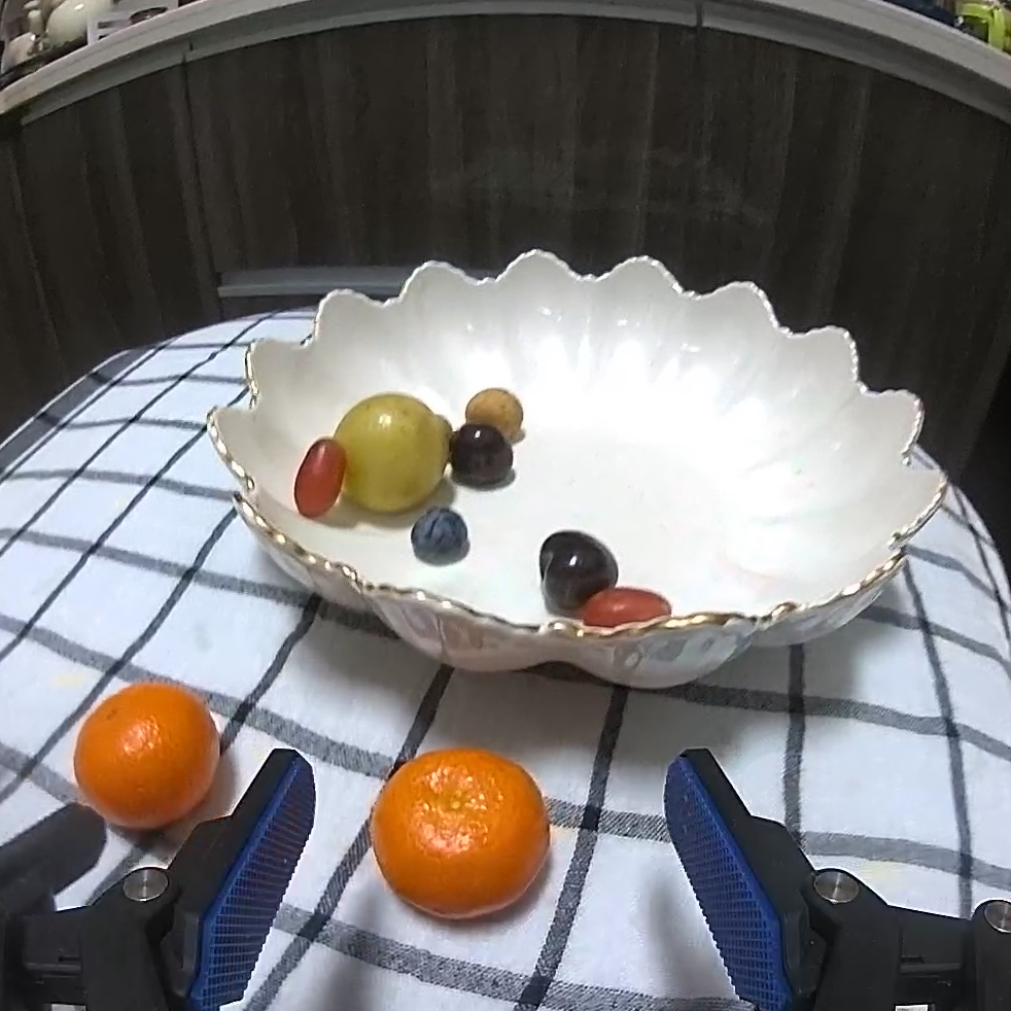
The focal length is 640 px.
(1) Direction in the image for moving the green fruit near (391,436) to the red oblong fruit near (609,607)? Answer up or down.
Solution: Down
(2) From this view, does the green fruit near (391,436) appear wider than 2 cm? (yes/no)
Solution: Yes
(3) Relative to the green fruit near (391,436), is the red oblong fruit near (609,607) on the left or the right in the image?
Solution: Right
